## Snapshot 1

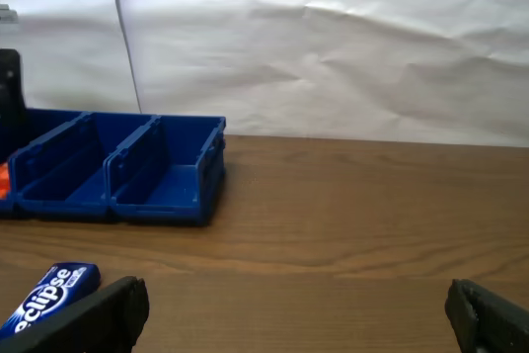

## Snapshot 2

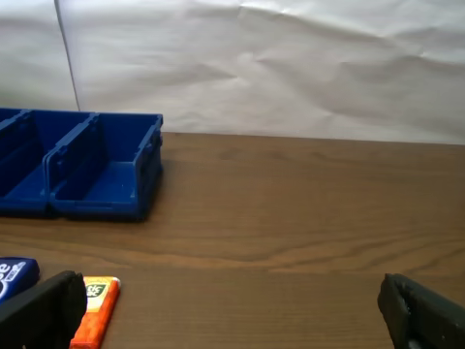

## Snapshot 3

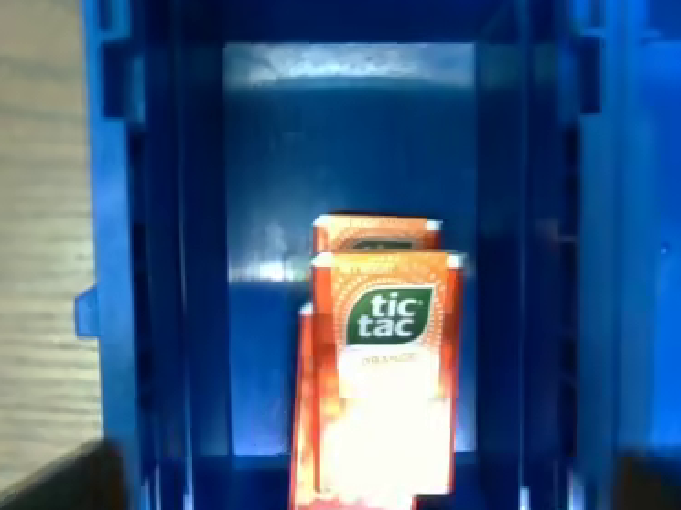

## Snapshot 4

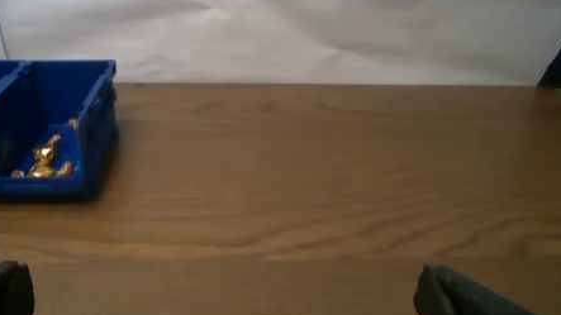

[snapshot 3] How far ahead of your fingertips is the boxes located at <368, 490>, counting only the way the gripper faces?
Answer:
Looks like 4.4 centimetres.
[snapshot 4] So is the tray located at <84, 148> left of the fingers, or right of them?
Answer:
Hmm, left.
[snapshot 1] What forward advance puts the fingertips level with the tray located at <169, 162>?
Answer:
Close to 30.8 centimetres.
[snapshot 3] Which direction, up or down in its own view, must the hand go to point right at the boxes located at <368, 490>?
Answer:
Shift down.
